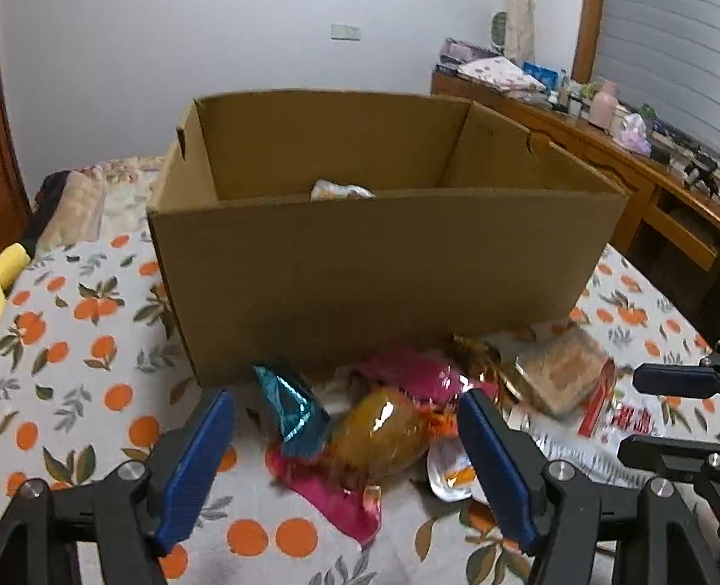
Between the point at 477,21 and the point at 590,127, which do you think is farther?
the point at 477,21

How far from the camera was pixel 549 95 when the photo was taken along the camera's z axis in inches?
60.36

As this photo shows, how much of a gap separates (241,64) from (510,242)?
1957 millimetres

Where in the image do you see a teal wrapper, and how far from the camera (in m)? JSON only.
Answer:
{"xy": [289, 406], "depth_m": 0.175}

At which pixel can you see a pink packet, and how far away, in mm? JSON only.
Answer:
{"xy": [406, 379], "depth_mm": 212}

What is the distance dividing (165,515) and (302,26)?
212.8 cm

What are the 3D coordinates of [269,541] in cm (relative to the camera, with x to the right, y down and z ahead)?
(-4.2, 11.9, 14.9)

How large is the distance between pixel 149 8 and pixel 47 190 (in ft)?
3.806

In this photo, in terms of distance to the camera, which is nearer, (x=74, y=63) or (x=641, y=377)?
(x=641, y=377)

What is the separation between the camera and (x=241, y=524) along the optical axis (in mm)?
153

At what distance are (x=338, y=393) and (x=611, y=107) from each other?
1772 mm

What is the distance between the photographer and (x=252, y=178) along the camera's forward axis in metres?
0.362

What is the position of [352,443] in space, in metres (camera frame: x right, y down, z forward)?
(-0.003, 0.069, 0.165)

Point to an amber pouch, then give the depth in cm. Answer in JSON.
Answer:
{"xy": [379, 437], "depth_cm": 16.5}

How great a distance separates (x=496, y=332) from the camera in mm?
273

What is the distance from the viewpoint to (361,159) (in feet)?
1.277

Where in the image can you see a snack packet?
(342, 189)

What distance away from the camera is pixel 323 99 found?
336 mm

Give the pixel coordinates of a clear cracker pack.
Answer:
[560, 372]

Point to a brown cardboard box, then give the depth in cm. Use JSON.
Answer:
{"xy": [382, 268], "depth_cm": 18.8}

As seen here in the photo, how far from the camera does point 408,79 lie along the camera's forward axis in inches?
79.63

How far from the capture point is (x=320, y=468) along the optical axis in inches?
6.68

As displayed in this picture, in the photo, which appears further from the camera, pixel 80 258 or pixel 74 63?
pixel 74 63
